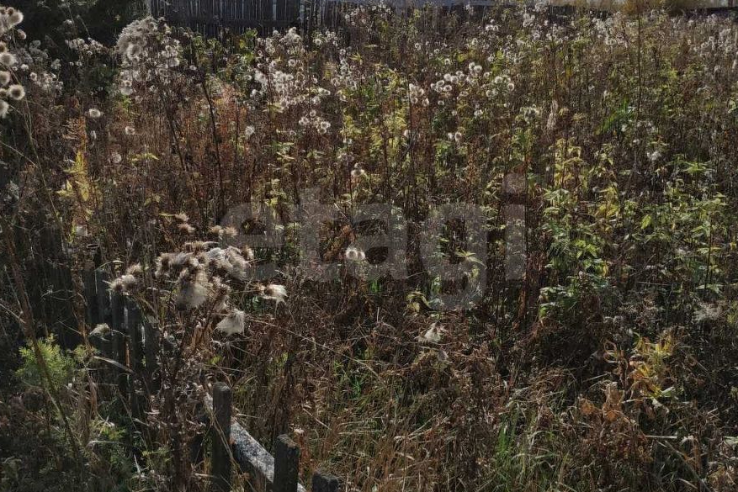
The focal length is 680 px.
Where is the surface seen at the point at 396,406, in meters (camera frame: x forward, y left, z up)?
(2.44, -0.10, -0.57)

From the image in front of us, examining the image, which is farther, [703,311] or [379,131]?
[379,131]

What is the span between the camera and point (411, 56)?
540 centimetres

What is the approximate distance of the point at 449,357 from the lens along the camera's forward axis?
260 cm

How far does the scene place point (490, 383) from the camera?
227cm

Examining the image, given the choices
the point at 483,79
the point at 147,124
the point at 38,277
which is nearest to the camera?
the point at 38,277

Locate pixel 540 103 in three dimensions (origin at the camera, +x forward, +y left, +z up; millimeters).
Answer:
(4755, -1200, 994)

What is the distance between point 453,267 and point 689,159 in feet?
7.75

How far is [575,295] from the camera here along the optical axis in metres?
2.75

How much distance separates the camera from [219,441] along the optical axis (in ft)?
6.28

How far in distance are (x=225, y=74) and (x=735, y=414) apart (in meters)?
5.61

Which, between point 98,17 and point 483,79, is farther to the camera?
point 98,17

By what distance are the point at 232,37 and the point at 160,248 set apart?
6121 mm

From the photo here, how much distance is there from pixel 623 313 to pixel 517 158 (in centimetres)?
129

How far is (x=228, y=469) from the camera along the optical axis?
77.6 inches

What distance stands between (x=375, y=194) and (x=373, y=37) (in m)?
5.03

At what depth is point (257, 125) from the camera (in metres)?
3.90

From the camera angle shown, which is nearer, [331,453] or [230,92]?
[331,453]

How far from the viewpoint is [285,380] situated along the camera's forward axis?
2.24 metres

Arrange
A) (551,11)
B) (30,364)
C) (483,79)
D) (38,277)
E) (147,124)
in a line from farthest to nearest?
(551,11) > (483,79) > (147,124) > (38,277) > (30,364)

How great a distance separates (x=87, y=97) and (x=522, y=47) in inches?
135

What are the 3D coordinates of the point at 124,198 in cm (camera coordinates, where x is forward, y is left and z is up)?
(350, 125, 24)

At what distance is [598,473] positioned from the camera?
2313 millimetres
